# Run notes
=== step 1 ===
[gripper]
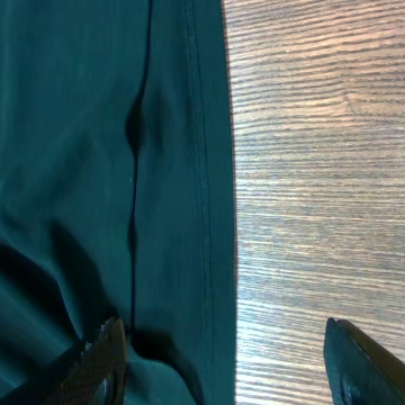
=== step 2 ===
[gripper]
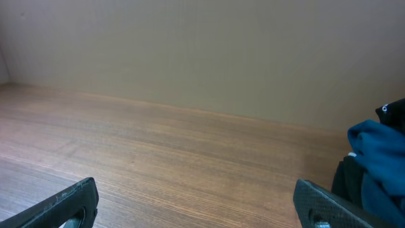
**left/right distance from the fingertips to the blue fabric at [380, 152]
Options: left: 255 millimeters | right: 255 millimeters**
right: 255 millimeters

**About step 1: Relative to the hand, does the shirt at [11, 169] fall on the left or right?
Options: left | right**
left

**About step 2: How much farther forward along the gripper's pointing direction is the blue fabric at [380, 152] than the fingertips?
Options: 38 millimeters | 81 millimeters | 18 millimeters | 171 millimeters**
171 millimeters

